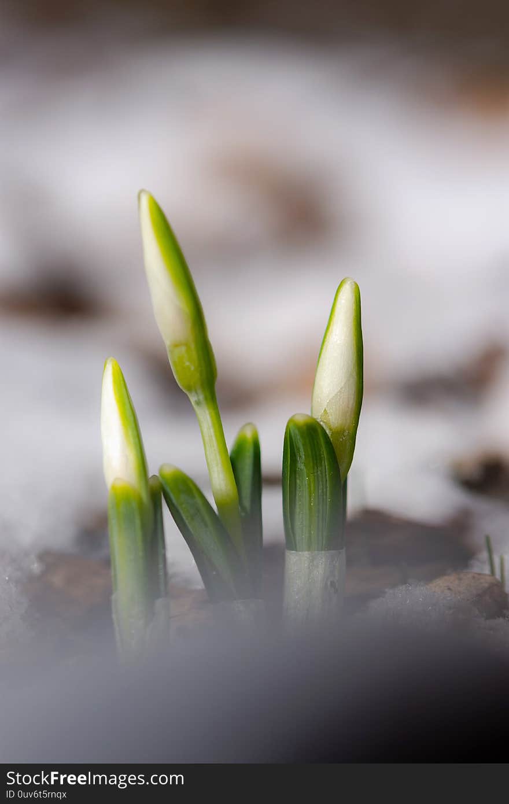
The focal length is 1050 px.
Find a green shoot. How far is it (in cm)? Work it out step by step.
Location: (249, 496)
Opposite edges: (244, 426), (257, 593)
Size in the image = sqrt((257 - 244)^2 + (593 - 426)^2) = 168 px
True size: about 2.9 cm
Depth = focal length * true size / size in the image = 1050 * 2.9 / 168 = 18.1 cm
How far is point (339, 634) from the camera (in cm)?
17.4
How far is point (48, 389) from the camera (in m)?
0.255
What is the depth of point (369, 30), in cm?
25.6
